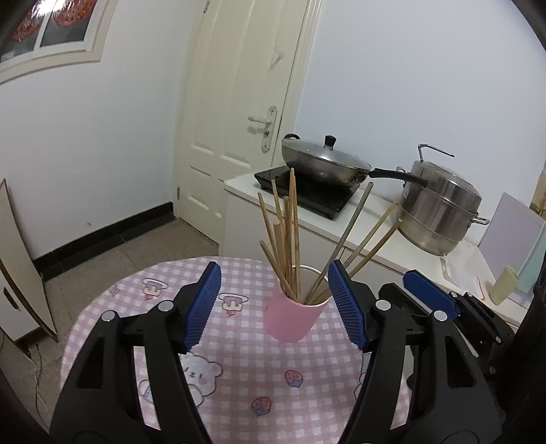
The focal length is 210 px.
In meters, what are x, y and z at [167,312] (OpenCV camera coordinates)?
(-0.045, 0.042, 0.072)

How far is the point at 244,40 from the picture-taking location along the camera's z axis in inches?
36.22

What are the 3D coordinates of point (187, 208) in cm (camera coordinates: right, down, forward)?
(-71.4, -2.5, 162.8)

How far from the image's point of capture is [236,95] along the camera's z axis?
107.5cm

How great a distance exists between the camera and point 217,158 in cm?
129.5

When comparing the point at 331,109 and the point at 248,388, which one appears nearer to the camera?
the point at 248,388

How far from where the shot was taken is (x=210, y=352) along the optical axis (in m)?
0.250

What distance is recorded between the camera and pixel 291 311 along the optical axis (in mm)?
255

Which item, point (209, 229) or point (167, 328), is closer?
point (167, 328)

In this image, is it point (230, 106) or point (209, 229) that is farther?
point (209, 229)

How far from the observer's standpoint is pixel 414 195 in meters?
0.524

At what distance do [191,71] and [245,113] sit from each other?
0.626 meters

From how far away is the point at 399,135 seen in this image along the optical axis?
72.8 cm

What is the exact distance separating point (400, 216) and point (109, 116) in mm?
1614

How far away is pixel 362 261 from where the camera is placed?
0.220 meters

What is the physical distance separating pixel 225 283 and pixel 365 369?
1.000ft

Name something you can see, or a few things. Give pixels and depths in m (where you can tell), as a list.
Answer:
- lidded wok (324, 163): 0.565 m
- steel steamer pot (441, 212): 0.449 m
- cream door (246, 103): 1.058 m
- pink checked cloth (239, 368): 0.238 m
- yellow cup (504, 285)
- white counter (372, 239)

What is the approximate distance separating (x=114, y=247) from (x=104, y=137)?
0.781 m
